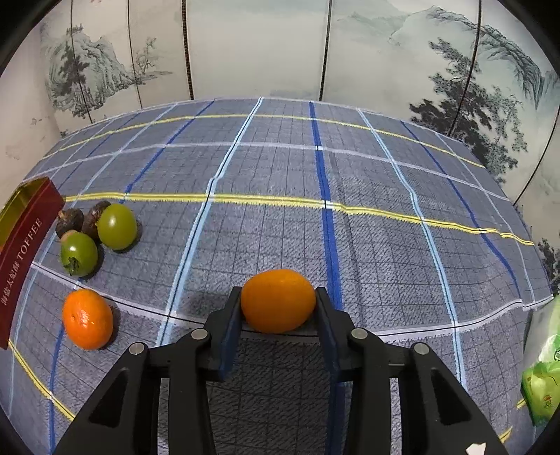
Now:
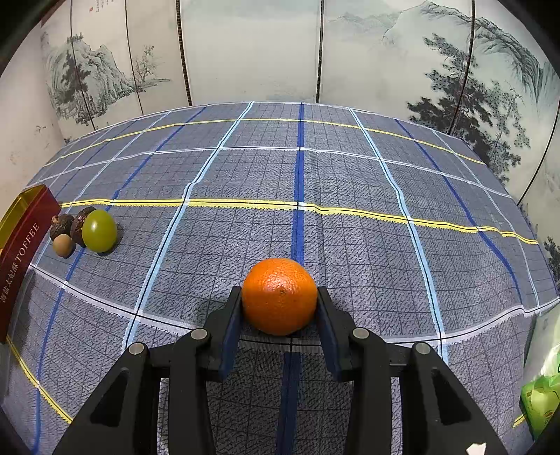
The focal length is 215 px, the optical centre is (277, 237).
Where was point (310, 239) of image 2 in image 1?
[340, 237]
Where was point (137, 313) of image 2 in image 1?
[169, 315]
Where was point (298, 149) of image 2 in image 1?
[316, 148]
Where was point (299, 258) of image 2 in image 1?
[333, 255]
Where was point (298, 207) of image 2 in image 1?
[325, 205]
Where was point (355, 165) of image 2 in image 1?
[371, 166]
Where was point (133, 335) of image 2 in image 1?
[168, 339]
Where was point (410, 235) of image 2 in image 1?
[424, 234]
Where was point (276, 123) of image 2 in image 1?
[290, 120]
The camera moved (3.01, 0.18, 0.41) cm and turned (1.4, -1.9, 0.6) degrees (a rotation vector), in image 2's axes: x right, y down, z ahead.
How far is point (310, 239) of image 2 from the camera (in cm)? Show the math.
Same point in image 1: (340, 237)
Lens distortion: small
With the camera's turn undone = (340, 237) rotated by (-1.4, 1.9, -0.6) degrees = (348, 242)
Disparity in x = 348 - 310 = 38 px
Pixels from centre = 348 - 277 = 71 px
Depth = (focal length * move right - pixels from centre * move ahead) / disparity = (215 * 3.01 - 71 * 0.41) / 38 = (647.15 - 29.11) / 38 = 618.04 / 38 = 16.3 cm
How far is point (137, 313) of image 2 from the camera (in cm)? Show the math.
Same point in image 1: (169, 315)
Lens distortion: too large to triangulate
Depth by eye ~ 11.6 cm
